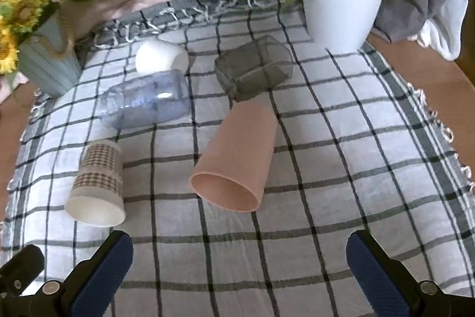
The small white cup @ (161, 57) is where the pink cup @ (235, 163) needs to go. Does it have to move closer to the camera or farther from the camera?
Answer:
farther
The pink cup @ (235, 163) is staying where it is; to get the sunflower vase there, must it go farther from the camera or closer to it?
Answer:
closer
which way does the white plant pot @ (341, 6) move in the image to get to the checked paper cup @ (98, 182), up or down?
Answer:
down
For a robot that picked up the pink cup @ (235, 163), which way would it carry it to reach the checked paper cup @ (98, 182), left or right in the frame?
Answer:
left
